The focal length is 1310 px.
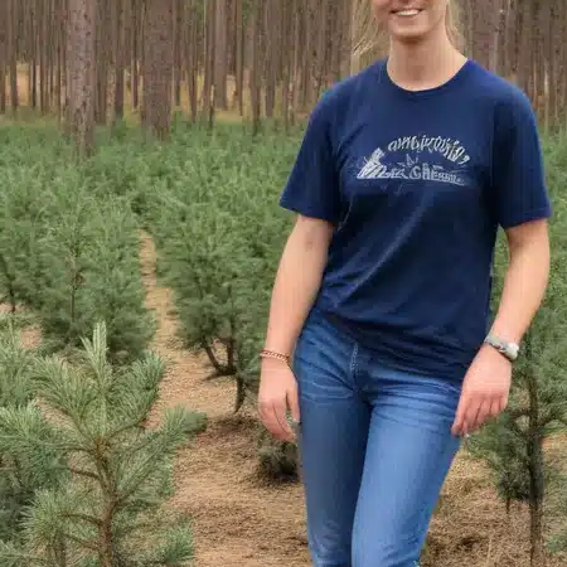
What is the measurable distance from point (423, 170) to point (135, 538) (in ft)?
3.80

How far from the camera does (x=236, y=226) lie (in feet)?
27.8

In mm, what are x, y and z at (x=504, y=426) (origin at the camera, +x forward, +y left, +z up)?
(4759, -780, -509)

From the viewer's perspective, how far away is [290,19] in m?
42.4

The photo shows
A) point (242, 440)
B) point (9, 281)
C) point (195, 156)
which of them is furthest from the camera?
point (195, 156)

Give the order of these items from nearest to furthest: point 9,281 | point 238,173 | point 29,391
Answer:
point 29,391 < point 9,281 < point 238,173

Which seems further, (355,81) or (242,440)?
(242,440)

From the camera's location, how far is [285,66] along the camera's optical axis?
38.4 m

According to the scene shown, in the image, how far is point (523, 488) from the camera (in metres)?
4.93

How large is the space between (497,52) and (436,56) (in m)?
17.7

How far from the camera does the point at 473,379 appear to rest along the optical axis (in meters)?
2.80

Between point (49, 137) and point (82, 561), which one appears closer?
point (82, 561)

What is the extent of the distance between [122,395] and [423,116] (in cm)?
96

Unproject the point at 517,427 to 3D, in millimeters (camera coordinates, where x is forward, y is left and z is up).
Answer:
(4796, -831, -517)

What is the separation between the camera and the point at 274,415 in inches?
119

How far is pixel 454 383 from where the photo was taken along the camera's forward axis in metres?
2.92

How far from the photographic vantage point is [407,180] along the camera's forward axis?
290 centimetres

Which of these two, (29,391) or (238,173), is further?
(238,173)

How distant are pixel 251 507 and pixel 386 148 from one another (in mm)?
3179

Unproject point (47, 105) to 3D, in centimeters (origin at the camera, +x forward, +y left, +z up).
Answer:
(4301, 784, 593)

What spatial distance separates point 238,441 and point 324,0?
26432mm

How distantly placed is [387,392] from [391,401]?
0.03 meters

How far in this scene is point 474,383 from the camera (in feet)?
9.19
